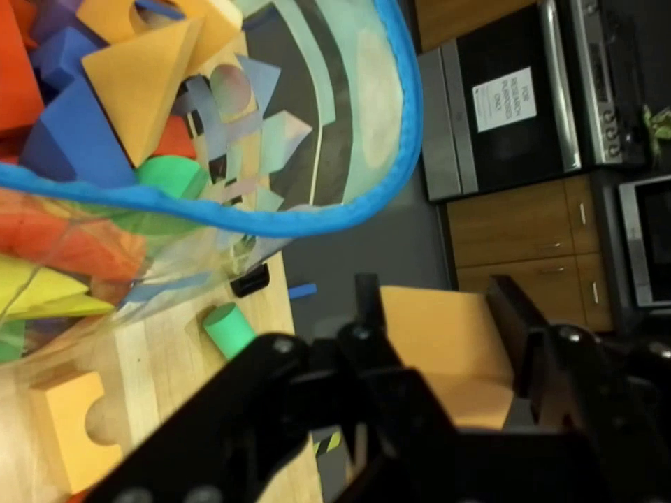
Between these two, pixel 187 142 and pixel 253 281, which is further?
pixel 253 281

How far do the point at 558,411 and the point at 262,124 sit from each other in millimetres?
311

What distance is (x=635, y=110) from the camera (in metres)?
2.302

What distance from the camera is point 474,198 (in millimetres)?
2604

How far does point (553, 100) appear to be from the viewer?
2206mm

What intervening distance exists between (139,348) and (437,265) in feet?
8.278

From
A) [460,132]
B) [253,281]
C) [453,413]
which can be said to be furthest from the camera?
[460,132]

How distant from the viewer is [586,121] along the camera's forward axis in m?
2.150

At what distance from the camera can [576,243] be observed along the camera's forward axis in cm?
230.8

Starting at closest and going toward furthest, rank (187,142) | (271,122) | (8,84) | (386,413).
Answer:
(386,413)
(8,84)
(271,122)
(187,142)

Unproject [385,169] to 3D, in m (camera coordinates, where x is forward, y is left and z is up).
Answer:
(0.298, -0.029, 0.048)

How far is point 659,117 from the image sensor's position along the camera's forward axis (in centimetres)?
227.8

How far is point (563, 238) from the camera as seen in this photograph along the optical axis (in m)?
2.337

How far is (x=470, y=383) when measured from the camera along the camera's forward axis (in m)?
0.136

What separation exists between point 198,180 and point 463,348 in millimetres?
293

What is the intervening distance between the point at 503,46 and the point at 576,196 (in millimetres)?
758

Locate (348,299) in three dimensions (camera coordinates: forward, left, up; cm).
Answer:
(225.2, -5.7, -21.0)

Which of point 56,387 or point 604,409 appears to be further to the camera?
point 56,387

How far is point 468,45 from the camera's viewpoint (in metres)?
2.430

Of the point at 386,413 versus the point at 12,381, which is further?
the point at 12,381

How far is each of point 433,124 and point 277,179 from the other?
94.27 inches

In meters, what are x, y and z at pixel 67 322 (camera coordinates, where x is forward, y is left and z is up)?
(0.350, 0.181, -0.048)

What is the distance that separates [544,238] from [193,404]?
2.514 metres
